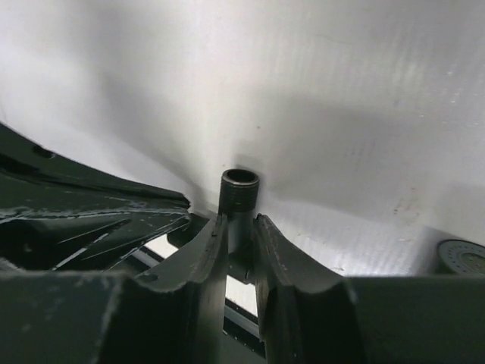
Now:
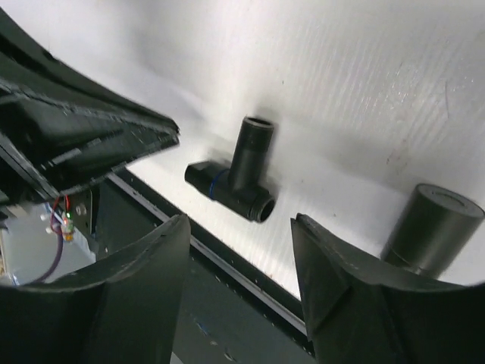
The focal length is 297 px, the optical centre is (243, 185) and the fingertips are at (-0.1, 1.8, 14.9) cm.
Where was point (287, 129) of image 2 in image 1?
[273, 178]
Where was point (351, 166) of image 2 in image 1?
[351, 216]
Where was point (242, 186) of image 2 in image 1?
[236, 249]
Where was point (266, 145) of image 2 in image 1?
[253, 202]
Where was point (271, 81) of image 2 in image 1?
[246, 126]
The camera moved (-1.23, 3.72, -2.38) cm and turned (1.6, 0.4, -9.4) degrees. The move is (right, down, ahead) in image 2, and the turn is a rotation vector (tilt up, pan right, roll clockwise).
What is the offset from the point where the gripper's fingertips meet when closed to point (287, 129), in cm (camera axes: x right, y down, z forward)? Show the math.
Same point in image 1: (273, 178)
Lens distortion: small
Without the rotation = (273, 178) rotated by (-1.6, -0.4, 9.4) degrees = (271, 191)
Disparity in y = 191 − 129 = 62 px
Pixels from centre = 191 − 185 = 6 px
Depth = (focal length × move down − pixels from centre × move ahead) / disparity = (297 × 3.72 − 6 × (-2.38)) / 62 = (1104.84 − (-14.28)) / 62 = 1119.12 / 62 = 18.1 cm
Right of the camera = (x − centre x) × depth / focal length = (287 − 243) × 18.1 / 297 = 2.7 cm
Down from the camera = (y − centre y) × depth / focal length = (129 − 185) × 18.1 / 297 = -3.4 cm
From the fingertips = (right, down, depth) − fingertips = (2.7, -3.4, 18.1) − (-0.1, 1.8, 14.9) = (2.8, -5.2, 3.2) cm
Between the fingers? no
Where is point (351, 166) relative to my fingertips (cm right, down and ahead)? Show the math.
Same point in image 1: (351, 216)
Lens distortion: small
Without the rotation = (351, 216) rotated by (-1.6, -0.4, 9.4) degrees = (342, 241)
Disparity in y = 241 − 166 = 75 px
Pixels from centre = 241 − 185 = 56 px
Depth = (focal length × move down − pixels from centre × move ahead) / disparity = (297 × 3.72 − 56 × (-2.38)) / 75 = (1104.84 − (-133.28)) / 75 = 1238.12 / 75 = 16.5 cm
Right of the camera = (x − centre x) × depth / focal length = (351 − 243) × 16.5 / 297 = 6.0 cm
Down from the camera = (y − centre y) × depth / focal length = (166 − 185) × 16.5 / 297 = -1.1 cm
From the fingertips = (right, down, depth) − fingertips = (6.0, -1.1, 16.5) − (-0.1, 1.8, 14.9) = (6.1, -2.9, 1.6) cm
Between the fingers? no
